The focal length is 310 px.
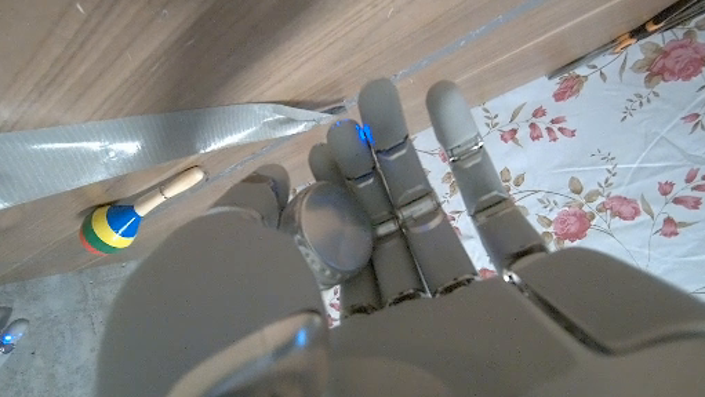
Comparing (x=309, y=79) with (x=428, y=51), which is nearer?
(x=309, y=79)

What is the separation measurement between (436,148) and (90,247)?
0.549m

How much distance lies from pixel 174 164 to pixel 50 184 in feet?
0.421

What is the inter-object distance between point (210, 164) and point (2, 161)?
192 mm

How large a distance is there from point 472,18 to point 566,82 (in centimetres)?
32.3

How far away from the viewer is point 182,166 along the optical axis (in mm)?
353

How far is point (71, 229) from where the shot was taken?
0.431m

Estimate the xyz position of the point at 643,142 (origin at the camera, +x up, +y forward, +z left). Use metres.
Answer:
(0.072, 0.467, -0.416)

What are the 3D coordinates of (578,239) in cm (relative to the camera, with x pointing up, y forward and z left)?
(-6.0, 49.4, -35.2)

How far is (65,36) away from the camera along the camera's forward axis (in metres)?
0.154

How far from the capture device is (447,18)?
0.866 feet

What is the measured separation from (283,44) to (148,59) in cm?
8.6

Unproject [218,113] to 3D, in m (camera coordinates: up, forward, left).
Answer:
(0.068, 0.269, 0.118)

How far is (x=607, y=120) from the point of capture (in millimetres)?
483

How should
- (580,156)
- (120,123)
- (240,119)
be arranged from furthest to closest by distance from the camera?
(580,156) > (240,119) > (120,123)

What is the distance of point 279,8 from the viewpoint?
18.9 centimetres

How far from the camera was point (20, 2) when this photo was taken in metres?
0.132

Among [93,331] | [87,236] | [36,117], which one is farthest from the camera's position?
[93,331]

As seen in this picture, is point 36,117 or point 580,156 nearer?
point 36,117

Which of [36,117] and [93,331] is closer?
[36,117]

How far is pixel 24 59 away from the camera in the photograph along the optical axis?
0.157 meters

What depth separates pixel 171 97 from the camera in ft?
0.751

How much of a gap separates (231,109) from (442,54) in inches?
8.30
